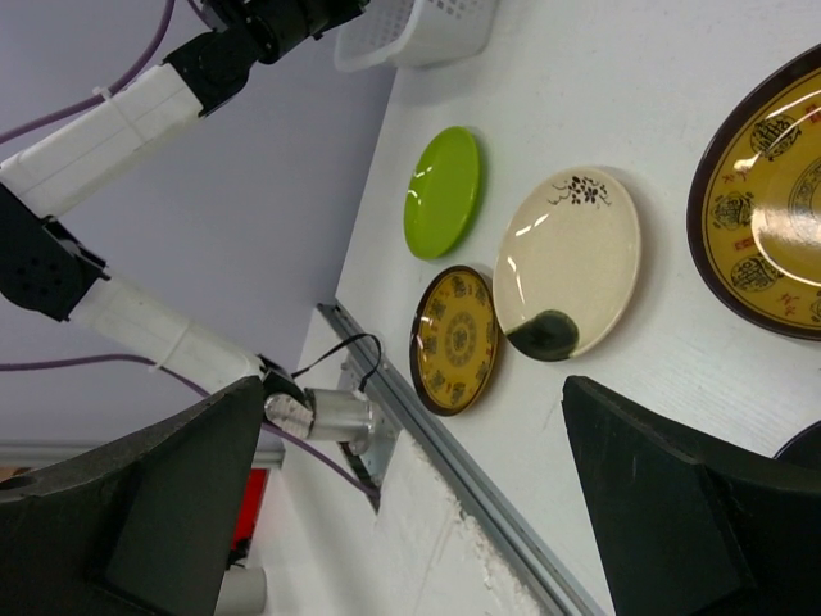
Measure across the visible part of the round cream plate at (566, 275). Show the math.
Real span ≈ 14.8 cm
Edges: (537, 358), (599, 170)
Apparent span = √((599 − 537)² + (358 − 170)²) = 198 px
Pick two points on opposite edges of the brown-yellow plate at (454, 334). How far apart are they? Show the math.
Real span ≈ 14.7 cm
Edges: (454, 267), (454, 413)
Apparent span = 413 − 267 = 146 px
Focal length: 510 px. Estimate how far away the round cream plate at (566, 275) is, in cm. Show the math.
Distance from the camera = focal length × real span ÷ apparent span = 510 × 14.8 ÷ 198 = 38.1 cm
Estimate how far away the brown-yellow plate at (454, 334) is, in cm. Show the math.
Distance from the camera = focal length × real span ÷ apparent span = 510 × 14.7 ÷ 146 = 51.3 cm
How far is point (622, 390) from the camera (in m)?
0.338
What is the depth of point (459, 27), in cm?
51.6
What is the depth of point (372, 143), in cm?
81.7
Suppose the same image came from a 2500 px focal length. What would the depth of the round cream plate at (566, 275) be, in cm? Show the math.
Distance from the camera = focal length × real span ÷ apparent span = 2500 × 14.8 ÷ 198 = 186.9 cm
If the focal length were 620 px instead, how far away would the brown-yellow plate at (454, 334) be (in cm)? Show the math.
Distance from the camera = focal length × real span ÷ apparent span = 620 × 14.7 ÷ 146 = 62.4 cm
